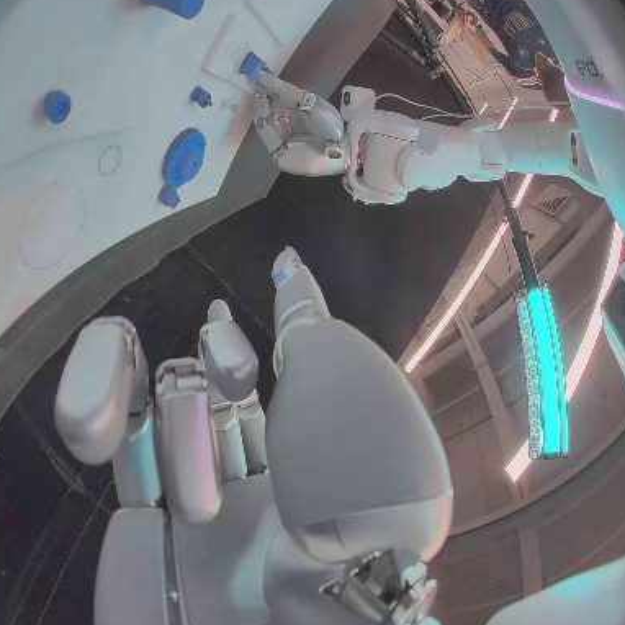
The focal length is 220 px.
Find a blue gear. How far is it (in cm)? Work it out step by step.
Pixel: (182, 157)
Opposite edges: (170, 185), (198, 131)
Size in the image = √((198 − 170)² + (185 − 131)²) = 61 px
Actual size ≈ 5.9 cm
Depth = focal length × actual size ÷ size in the image = 220 × 5.9 ÷ 61 = 21.3 cm
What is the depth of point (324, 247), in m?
0.960
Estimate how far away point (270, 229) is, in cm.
93.2
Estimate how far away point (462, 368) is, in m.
2.197
